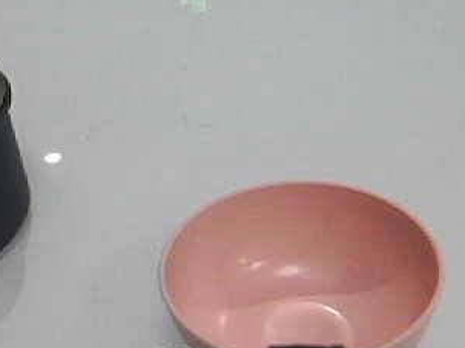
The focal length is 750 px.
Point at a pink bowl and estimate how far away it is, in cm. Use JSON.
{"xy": [283, 262], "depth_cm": 41.6}
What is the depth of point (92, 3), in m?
0.820
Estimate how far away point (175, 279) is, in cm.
37.1
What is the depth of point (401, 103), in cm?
59.6
